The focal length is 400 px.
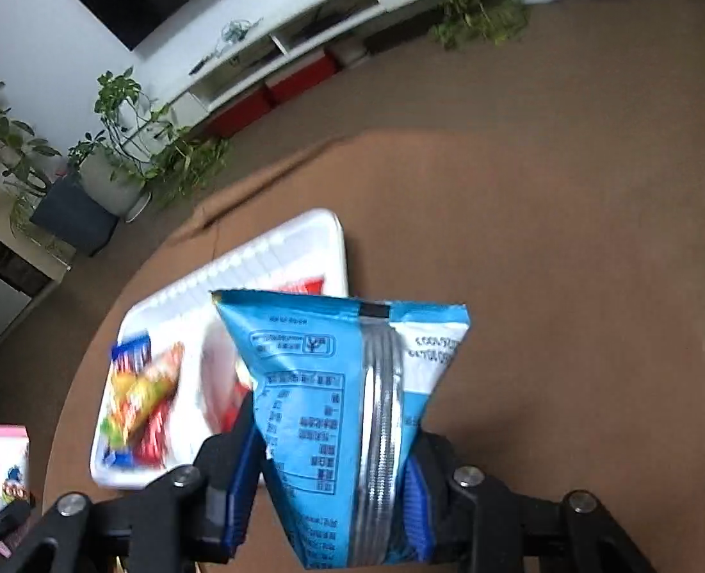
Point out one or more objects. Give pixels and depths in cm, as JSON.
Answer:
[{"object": "light blue snack bag", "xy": [342, 411], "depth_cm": 8.2}, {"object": "tray", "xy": [323, 238], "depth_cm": 31.6}]

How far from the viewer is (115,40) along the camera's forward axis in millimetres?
1512

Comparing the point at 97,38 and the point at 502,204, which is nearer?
the point at 502,204

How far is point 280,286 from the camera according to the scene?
0.33 metres

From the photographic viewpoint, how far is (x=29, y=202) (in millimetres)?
1923

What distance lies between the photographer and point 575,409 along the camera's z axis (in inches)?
6.55

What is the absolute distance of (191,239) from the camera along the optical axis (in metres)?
0.48

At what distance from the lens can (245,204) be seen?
45.7 centimetres

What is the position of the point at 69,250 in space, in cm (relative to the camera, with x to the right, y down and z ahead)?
(-212.2, -29.1, 238.9)

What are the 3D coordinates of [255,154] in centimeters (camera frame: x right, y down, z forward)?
(-43.6, -61.1, 169.1)

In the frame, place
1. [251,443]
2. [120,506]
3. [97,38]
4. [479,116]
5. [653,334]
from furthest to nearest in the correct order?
[97,38] > [479,116] > [653,334] > [251,443] > [120,506]

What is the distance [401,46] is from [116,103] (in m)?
1.49

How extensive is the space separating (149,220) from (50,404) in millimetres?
1180

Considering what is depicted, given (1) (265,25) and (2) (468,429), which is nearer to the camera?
(2) (468,429)

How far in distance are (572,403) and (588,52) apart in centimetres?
151.4

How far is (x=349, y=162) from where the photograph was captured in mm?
398

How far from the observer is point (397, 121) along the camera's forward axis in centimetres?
131.7

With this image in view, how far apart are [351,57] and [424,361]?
202.5cm
